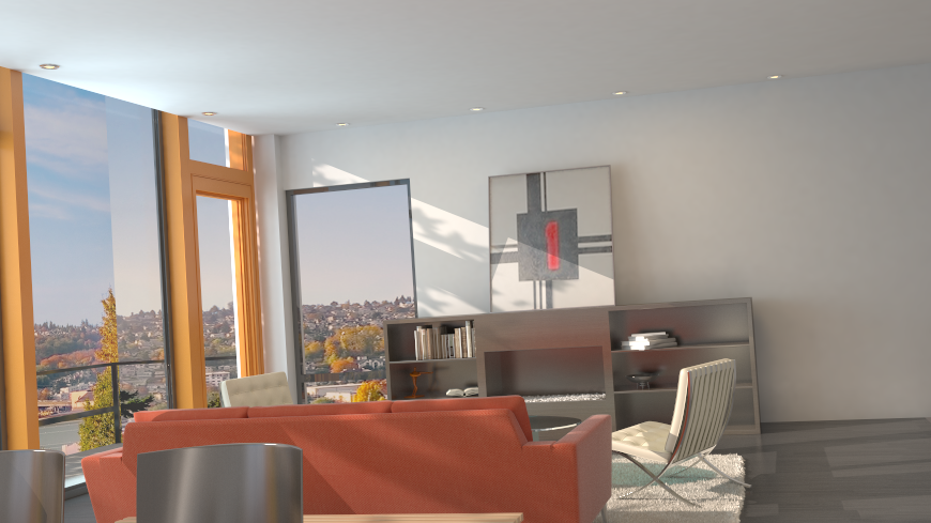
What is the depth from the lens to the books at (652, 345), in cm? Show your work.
Edges: (621, 346), (676, 342)
True size across the line of sight: about 49.9 cm
Apparent size = sqrt((676 - 621)^2 + (346 - 342)^2) = 55 px
Focal length: about 950 px
Distance from the camera = focal length * true size / apparent size = 950 * 49.9 / 55 = 861.9 cm
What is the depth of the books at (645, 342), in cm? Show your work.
Edges: (621, 344), (676, 340)
True size across the line of sight: about 49.6 cm
Apparent size = sqrt((676 - 621)^2 + (344 - 340)^2) = 55 px
Distance from the camera = focal length * true size / apparent size = 950 * 49.6 / 55 = 856.7 cm
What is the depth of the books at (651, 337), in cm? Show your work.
Edges: (628, 337), (668, 338)
True size across the line of sight: about 35.5 cm
Apparent size = sqrt((668 - 628)^2 + (338 - 337)^2) = 40 px
Distance from the camera = focal length * true size / apparent size = 950 * 35.5 / 40 = 843.1 cm
